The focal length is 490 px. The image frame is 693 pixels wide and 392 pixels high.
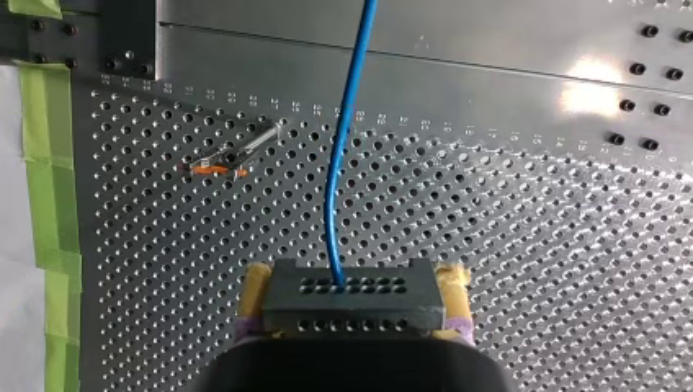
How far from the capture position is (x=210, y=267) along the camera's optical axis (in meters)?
0.510

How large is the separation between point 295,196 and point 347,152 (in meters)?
0.067

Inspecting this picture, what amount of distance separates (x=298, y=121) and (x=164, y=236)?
0.185 metres

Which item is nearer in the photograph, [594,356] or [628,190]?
[628,190]

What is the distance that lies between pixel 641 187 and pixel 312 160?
30.0cm

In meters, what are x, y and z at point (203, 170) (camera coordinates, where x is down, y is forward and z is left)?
(-0.025, 0.309, 0.091)

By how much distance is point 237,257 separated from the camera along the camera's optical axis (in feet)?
1.654

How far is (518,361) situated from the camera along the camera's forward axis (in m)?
0.515

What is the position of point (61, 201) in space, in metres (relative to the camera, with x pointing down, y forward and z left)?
(-0.008, 0.501, 0.291)

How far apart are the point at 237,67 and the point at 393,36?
0.141 metres

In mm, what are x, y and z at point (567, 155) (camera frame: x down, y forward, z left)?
(-48, 444, -197)

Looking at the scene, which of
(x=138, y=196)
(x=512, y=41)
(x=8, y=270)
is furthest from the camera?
(x=8, y=270)

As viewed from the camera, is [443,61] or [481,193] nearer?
[443,61]

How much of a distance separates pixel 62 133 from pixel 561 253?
49.4 cm

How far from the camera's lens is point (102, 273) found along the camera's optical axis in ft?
1.718

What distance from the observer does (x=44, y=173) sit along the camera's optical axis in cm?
49.3

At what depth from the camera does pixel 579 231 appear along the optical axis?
465mm

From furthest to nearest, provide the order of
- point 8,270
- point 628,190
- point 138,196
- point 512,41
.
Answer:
point 8,270, point 138,196, point 628,190, point 512,41

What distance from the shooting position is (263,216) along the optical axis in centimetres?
48.7

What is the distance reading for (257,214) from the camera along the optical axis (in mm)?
488

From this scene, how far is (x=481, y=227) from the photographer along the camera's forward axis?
472 mm

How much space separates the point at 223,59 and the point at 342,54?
0.353 feet
